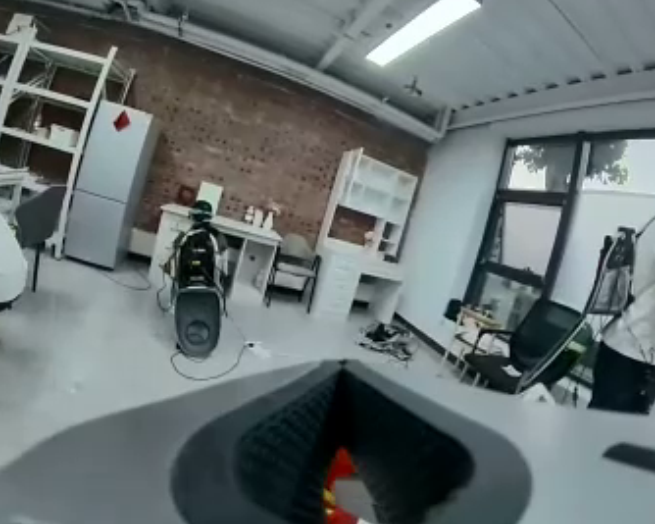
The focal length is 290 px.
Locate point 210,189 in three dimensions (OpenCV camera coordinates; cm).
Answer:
(-120.3, -72.3, 284.8)

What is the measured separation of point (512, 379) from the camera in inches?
62.81

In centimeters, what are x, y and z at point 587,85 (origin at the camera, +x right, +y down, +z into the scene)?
(215.8, -138.2, 166.1)

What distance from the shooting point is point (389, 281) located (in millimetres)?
3447

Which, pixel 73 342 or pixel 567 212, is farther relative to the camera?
pixel 567 212

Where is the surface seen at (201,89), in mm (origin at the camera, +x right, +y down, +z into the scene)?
(-1330, -1746, 2590)

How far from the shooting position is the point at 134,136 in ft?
6.809

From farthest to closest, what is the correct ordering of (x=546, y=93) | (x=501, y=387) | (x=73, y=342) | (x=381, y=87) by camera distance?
(x=381, y=87) → (x=546, y=93) → (x=501, y=387) → (x=73, y=342)

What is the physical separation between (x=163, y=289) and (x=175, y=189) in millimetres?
1053

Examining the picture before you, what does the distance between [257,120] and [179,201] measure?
3.886 feet

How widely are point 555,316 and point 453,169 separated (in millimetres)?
2121

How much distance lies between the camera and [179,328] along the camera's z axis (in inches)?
64.37

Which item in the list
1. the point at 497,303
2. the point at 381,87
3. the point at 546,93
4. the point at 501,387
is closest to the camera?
the point at 501,387

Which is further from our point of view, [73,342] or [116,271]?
[116,271]

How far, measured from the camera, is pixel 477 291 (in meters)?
2.953

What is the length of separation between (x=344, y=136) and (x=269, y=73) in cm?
110.9

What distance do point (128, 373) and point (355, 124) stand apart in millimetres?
3222

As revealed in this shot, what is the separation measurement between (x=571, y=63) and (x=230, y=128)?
3.200m

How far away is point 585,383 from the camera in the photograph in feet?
5.862

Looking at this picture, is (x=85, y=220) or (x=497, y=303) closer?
(x=85, y=220)

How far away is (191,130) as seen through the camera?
267.7 centimetres

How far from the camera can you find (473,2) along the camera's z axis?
1.107 meters

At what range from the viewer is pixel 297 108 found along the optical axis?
297.2cm
